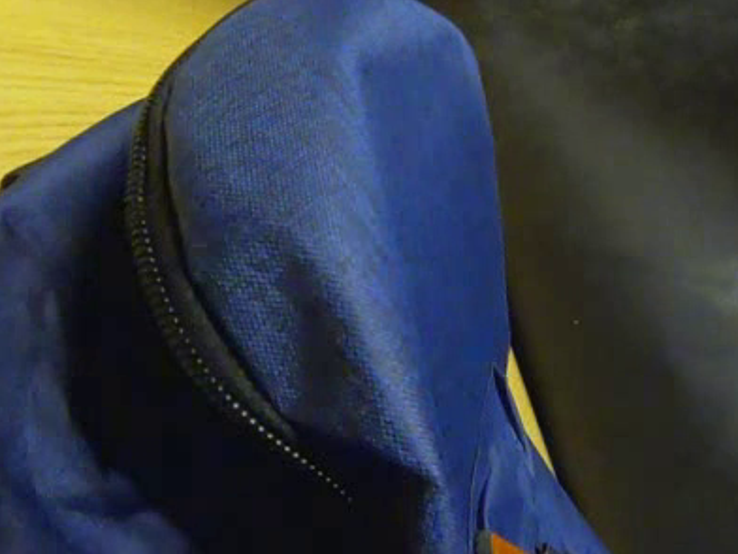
* **the surface at <582, 219> depth (from camera):** 46 cm
* **deeper of the surface at <641, 441> and the surface at <716, 140>:** The surface at <641, 441>
* **more distant: the surface at <624, 524> or the surface at <684, 74>:** The surface at <624, 524>
